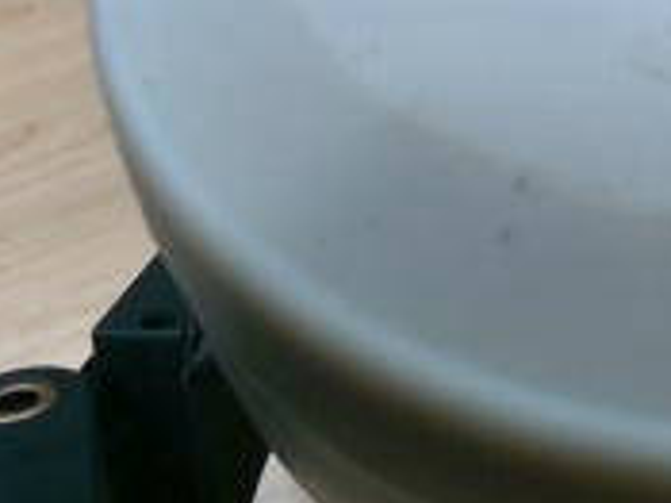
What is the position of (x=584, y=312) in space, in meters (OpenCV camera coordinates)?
(0.015, 0.004, 0.050)

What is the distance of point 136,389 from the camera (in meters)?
0.085

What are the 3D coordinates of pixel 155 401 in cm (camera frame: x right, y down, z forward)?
(-1.7, 1.5, 8.5)

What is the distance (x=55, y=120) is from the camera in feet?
0.783

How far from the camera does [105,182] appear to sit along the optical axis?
225 millimetres

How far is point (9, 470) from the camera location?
0.072m

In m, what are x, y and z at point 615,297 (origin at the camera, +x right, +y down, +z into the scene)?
(0.017, 0.003, 0.050)

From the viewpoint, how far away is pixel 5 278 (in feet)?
0.668

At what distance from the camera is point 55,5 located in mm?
270

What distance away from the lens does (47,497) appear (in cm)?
6.9

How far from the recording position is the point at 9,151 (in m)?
0.231

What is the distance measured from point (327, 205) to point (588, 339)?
19mm

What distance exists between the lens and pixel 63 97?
245 millimetres
